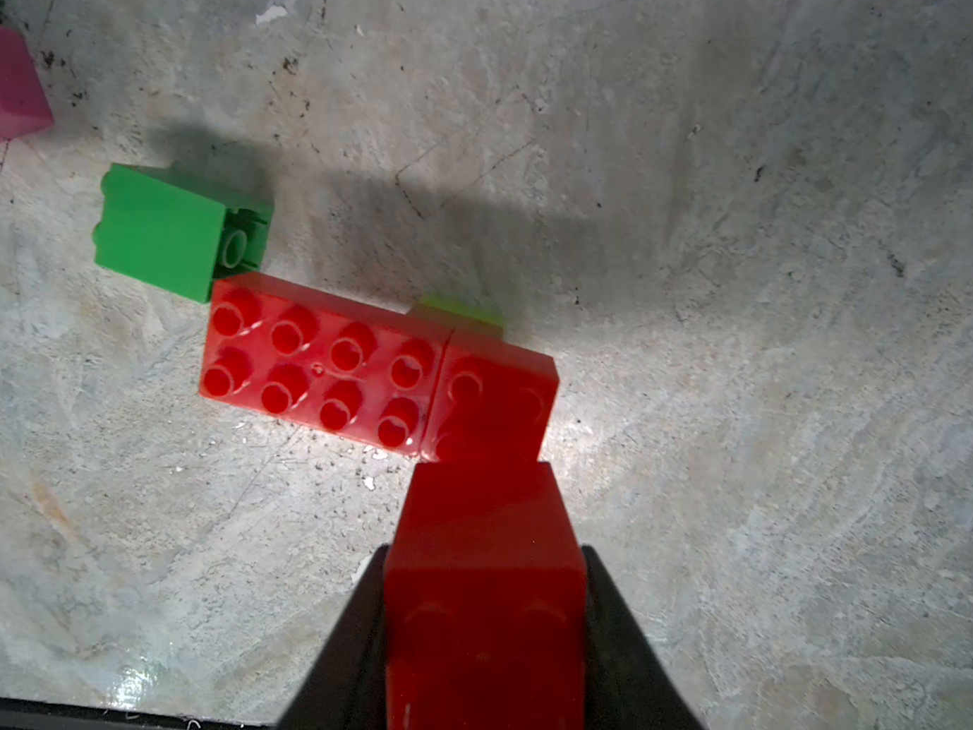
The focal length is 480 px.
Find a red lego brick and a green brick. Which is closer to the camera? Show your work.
Red lego brick: pixel (484, 572), depth: about 7.3 cm
Green brick: pixel (183, 231), depth: about 14.9 cm
Comparison: 7.3 < 14.9
Closer: red lego brick
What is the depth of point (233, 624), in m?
0.21
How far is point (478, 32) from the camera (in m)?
0.17
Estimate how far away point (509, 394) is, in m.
0.12
